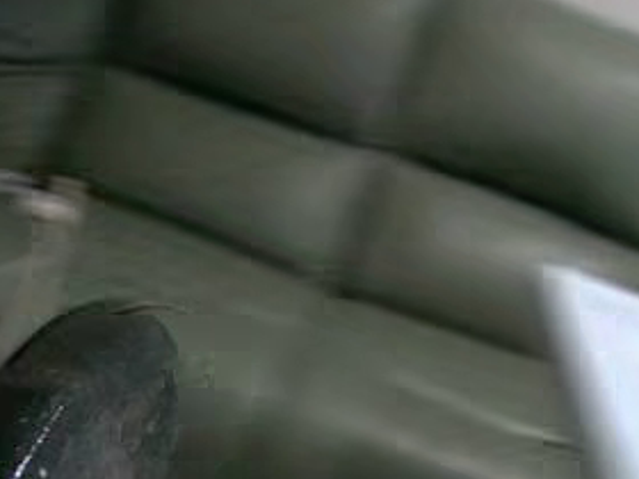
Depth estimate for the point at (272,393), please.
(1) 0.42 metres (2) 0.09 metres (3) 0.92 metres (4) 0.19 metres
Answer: (3) 0.92 metres
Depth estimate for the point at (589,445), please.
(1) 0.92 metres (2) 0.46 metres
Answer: (2) 0.46 metres
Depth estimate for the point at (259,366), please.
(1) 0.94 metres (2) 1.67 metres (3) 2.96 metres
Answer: (1) 0.94 metres
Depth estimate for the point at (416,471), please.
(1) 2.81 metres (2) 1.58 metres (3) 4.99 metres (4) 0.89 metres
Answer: (4) 0.89 metres
